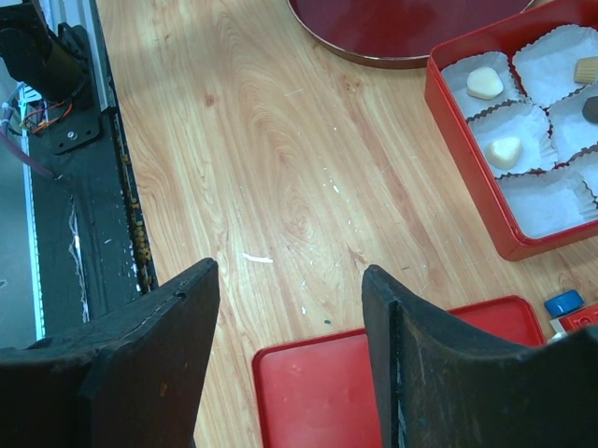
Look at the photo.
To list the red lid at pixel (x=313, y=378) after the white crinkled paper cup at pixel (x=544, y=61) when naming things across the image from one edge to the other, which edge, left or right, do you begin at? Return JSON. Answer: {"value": "right"}
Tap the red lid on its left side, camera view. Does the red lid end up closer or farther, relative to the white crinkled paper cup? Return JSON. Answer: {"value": "closer"}
